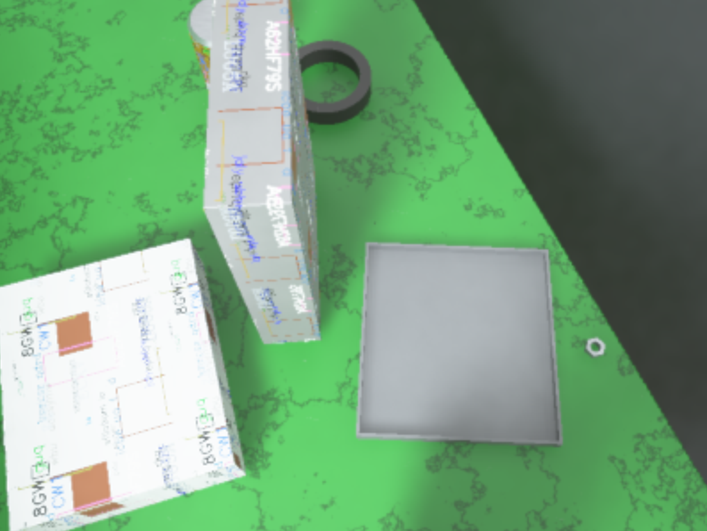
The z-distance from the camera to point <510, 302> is 28 inches.
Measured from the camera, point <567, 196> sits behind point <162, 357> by 27 inches.
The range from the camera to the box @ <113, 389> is 25 inches.
